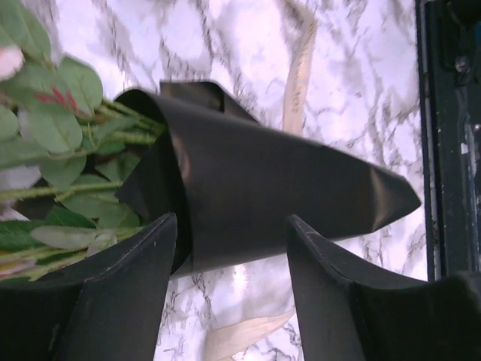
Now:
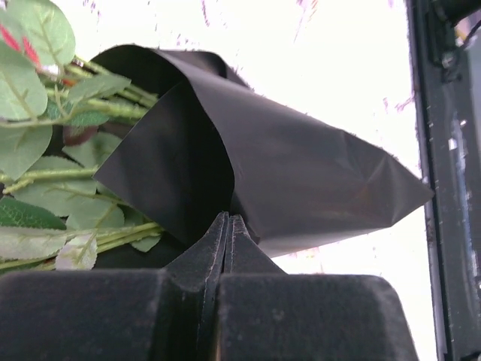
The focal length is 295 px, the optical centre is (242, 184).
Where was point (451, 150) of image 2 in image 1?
[462, 154]
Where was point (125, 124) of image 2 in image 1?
[142, 146]
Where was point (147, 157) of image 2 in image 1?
[154, 174]
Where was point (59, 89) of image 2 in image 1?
[91, 126]
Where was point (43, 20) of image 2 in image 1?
[79, 77]
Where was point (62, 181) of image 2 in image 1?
[95, 192]
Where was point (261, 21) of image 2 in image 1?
[261, 47]
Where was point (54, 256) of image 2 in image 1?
[87, 247]
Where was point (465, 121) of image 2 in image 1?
[478, 126]
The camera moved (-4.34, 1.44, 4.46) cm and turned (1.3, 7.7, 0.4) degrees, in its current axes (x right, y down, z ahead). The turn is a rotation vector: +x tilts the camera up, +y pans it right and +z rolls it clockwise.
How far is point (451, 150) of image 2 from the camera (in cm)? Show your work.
Same point in image 1: (462, 154)
Lens distortion: small
With the camera's turn undone = (462, 154) rotated by (-1.3, -7.7, -0.4) degrees = (405, 162)
Disparity in x = 405 - 451 = -46 px
Pixels from centre = 405 - 242 = 163 px
Depth = (focal length · move right - pixels from centre · move ahead) / disparity = (295 · (-4.34) - 163 · 4.46) / (-46) = (-1280.3 - 726.98) / (-46) = -2007.28 / (-46) = 43.6 cm
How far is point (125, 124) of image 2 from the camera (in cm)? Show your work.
Same point in image 1: (142, 146)
Lens distortion: small
With the camera's turn undone = (142, 146) rotated by (-1.3, -7.7, -0.4) degrees = (95, 152)
Disparity in x = 95 - 125 = -30 px
Pixels from centre = 95 - 242 = -147 px
Depth = (focal length · move right - pixels from centre · move ahead) / disparity = (295 · (-4.34) - (-147) · 4.46) / (-30) = (-1280.3 - (-655.62)) / (-30) = -624.68 / (-30) = 20.8 cm
